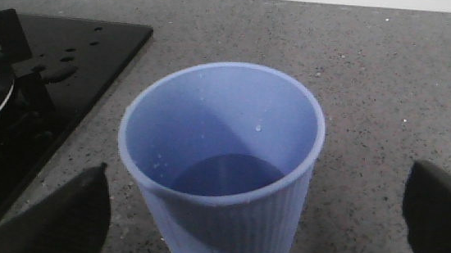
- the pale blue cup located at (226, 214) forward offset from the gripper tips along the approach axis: 1.3 cm
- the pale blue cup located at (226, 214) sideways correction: 1.2 cm left
